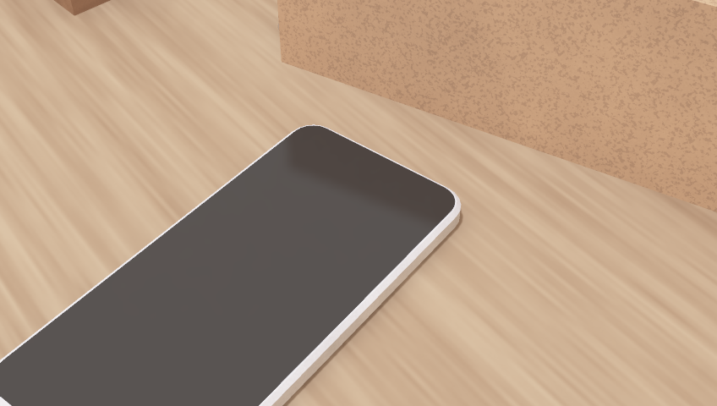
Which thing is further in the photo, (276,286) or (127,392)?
(276,286)

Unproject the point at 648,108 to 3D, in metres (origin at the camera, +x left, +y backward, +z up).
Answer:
(-0.096, -0.306, 0.031)

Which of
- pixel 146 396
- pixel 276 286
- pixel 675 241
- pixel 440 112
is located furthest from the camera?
pixel 440 112

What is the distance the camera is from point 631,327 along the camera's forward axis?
0.924ft

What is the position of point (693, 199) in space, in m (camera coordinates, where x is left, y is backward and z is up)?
(-0.115, -0.319, 0.001)

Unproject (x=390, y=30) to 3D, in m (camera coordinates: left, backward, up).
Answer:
(-0.012, -0.341, 0.063)

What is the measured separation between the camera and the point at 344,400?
263mm

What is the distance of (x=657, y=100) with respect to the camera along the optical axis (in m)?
0.302

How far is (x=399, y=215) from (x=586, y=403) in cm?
8.5

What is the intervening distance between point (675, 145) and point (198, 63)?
0.189 m

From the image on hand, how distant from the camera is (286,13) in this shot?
14.26 inches

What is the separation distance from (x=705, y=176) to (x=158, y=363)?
188 millimetres

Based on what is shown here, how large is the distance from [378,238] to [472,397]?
0.200 ft

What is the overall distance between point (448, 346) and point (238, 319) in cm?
6.3

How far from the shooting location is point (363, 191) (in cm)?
31.3

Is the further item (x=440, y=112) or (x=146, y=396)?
(x=440, y=112)

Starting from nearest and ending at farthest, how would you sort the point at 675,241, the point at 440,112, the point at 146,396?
the point at 146,396
the point at 675,241
the point at 440,112

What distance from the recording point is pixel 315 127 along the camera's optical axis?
0.337m

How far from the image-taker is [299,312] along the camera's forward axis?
275 millimetres

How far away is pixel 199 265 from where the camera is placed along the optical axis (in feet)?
0.947

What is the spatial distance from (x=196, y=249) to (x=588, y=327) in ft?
0.406

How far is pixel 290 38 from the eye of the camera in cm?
36.9
